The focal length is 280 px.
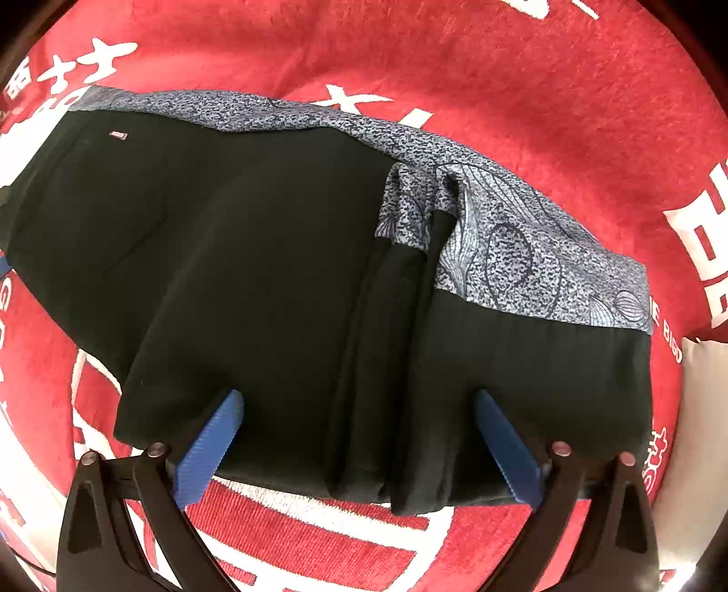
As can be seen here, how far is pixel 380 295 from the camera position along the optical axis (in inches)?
5.19

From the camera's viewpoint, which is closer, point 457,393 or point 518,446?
point 518,446

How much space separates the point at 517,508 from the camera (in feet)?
0.408

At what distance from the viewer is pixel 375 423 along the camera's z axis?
119mm

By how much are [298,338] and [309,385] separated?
0.023 metres

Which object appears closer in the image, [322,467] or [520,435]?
[520,435]

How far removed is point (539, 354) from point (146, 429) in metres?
0.215

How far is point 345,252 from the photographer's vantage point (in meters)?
0.140

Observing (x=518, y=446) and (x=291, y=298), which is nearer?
(x=518, y=446)

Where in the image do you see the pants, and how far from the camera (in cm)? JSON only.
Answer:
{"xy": [273, 273], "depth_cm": 13.4}

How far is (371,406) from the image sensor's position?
0.120 meters

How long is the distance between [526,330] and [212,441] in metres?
0.157

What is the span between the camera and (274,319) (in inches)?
5.09

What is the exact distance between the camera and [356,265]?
0.140 meters

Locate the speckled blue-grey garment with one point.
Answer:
(523,246)

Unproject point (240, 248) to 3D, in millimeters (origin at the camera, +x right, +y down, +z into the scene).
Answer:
(-61, -32, 135)

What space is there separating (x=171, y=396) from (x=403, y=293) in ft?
0.413

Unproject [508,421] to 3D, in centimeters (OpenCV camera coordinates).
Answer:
(5.5, 4.1, 8.6)

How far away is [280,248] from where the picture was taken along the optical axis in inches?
5.41
